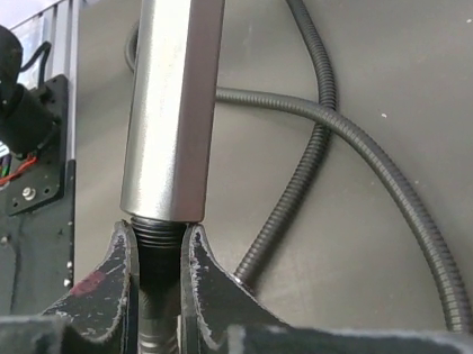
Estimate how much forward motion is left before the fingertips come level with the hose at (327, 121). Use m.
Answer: Approx. 0.162m.
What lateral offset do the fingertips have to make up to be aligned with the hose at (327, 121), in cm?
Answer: My estimate is 11.6cm to the right.
